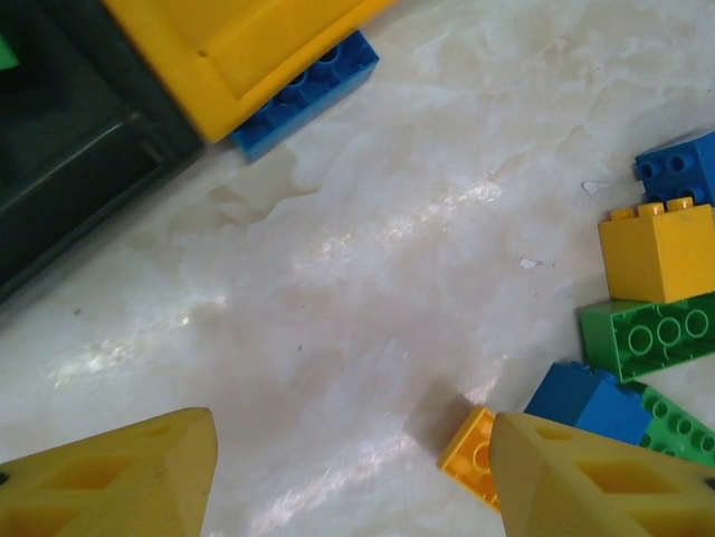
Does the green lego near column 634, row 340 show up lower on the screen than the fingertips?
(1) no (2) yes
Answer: 1
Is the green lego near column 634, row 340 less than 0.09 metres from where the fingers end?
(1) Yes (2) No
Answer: 2
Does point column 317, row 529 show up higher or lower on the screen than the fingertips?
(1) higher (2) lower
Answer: 2
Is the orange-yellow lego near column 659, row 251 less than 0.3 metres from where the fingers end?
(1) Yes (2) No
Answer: 1
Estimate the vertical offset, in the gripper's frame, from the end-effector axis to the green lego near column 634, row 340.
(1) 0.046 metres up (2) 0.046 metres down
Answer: 2
